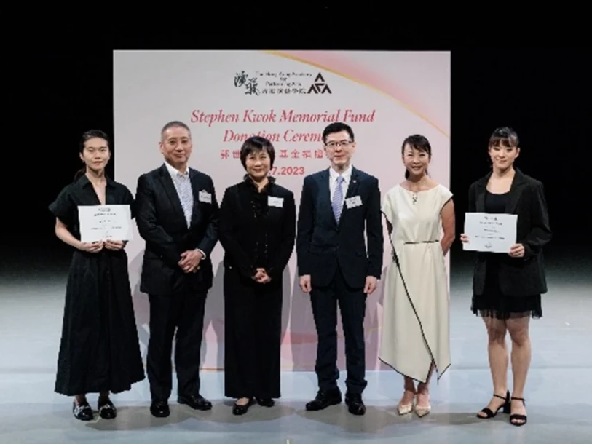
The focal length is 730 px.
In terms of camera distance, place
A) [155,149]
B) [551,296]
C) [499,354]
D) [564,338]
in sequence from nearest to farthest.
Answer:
[499,354] < [155,149] < [564,338] < [551,296]

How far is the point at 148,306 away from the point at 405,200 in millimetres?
1876

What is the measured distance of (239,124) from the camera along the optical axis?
4.68 metres

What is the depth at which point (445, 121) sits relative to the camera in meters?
4.68

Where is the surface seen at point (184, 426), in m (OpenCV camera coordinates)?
(-0.57, 1.05, 3.69)

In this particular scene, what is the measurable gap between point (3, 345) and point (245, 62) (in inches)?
110

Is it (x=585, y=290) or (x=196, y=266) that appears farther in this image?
(x=585, y=290)

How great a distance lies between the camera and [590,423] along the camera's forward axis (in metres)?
3.74

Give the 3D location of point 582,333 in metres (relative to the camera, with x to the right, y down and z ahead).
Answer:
(2.26, 0.88, 5.76)

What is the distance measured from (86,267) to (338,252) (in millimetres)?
1334

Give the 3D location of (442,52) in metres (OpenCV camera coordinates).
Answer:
(0.94, -1.09, 4.66)

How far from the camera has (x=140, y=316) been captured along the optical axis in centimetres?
476

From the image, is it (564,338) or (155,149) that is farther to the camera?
(564,338)

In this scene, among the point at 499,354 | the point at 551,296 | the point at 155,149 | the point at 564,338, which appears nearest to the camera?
the point at 499,354

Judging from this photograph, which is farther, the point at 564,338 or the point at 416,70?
the point at 564,338

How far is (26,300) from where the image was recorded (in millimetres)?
7182

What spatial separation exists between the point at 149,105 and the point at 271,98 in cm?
78

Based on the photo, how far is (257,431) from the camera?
3.62 m

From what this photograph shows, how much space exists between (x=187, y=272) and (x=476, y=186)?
1.60 metres

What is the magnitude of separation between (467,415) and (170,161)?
211cm

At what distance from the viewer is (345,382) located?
4220 mm

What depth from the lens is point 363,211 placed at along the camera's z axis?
4.00m

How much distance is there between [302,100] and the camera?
4.67m
